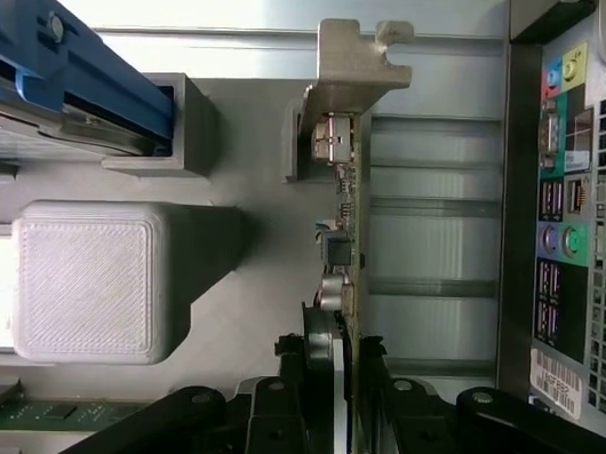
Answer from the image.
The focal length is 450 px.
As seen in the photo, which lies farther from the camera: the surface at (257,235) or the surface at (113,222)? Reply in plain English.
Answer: The surface at (257,235), it's more distant.
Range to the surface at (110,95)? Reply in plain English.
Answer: About 0.123 metres.
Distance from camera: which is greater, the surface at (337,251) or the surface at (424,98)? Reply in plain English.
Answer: The surface at (424,98), I'd say.
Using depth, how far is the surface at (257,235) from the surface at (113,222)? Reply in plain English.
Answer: Estimated: 0.142 metres.
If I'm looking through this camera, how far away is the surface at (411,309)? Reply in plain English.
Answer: Around 0.224 metres.
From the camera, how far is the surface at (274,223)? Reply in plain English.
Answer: Somewhere near 0.218 metres.
